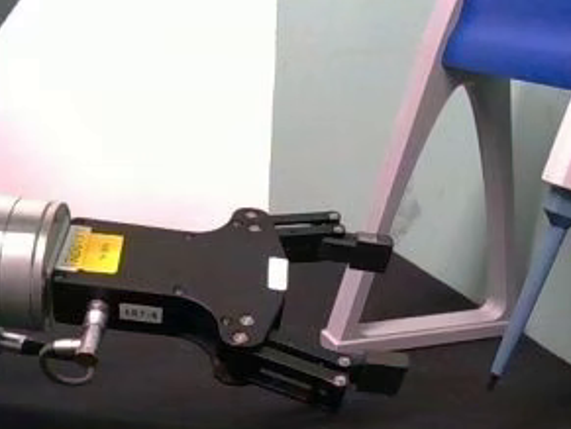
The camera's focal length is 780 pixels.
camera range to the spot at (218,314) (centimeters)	30.8
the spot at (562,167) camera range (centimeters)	35.8
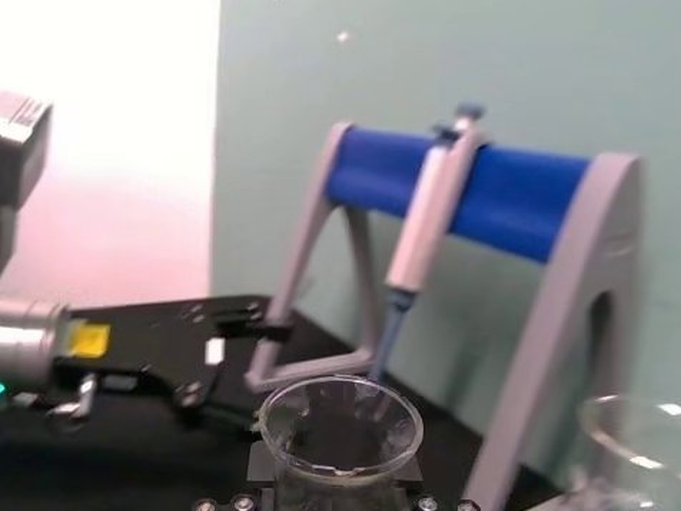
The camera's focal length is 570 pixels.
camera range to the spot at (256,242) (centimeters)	93.8
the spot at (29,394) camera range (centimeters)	32.1
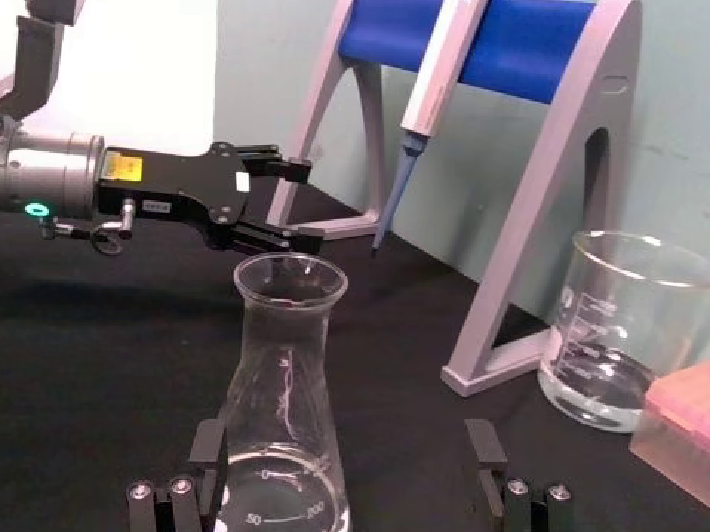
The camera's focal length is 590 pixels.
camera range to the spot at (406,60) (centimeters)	49.6
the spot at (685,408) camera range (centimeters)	36.4
